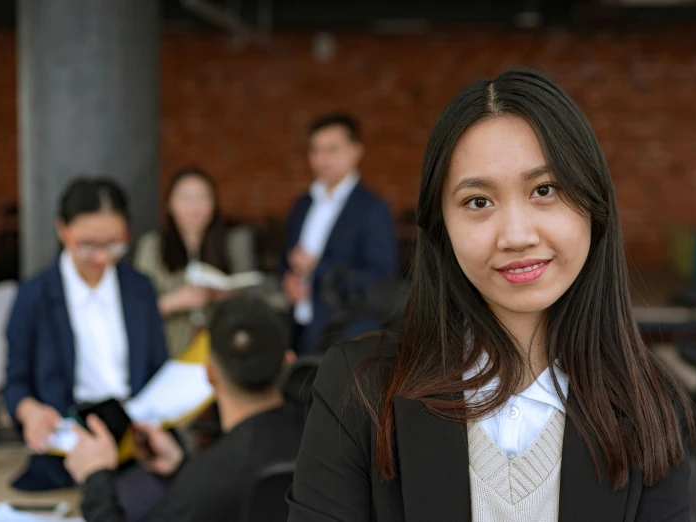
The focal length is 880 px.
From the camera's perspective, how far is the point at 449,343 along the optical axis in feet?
3.52

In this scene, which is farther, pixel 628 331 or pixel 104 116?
pixel 104 116

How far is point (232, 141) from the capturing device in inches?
409

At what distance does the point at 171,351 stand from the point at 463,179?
259 centimetres

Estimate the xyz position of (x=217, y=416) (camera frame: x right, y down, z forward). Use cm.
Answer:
(-45, 53, 301)

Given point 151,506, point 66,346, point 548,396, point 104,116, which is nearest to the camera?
point 548,396

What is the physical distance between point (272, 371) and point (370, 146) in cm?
855

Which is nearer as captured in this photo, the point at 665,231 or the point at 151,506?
the point at 151,506

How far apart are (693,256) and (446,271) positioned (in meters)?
7.32

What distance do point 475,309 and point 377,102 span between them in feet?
30.8

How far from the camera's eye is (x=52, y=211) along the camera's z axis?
370cm

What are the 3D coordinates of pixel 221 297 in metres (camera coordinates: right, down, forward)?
(-0.49, 0.14, 3.40)

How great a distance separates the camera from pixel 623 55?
10068mm

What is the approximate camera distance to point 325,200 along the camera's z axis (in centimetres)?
411

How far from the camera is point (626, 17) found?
929cm

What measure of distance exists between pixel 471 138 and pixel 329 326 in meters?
2.04

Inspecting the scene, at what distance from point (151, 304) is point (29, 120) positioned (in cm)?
152

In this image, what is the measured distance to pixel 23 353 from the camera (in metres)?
2.41

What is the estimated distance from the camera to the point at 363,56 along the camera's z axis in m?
10.2

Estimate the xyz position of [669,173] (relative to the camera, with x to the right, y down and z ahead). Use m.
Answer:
(3.69, -1.00, 10.09)

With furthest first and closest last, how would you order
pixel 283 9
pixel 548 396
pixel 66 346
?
1. pixel 283 9
2. pixel 66 346
3. pixel 548 396

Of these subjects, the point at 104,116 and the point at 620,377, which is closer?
the point at 620,377

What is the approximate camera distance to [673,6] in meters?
9.37
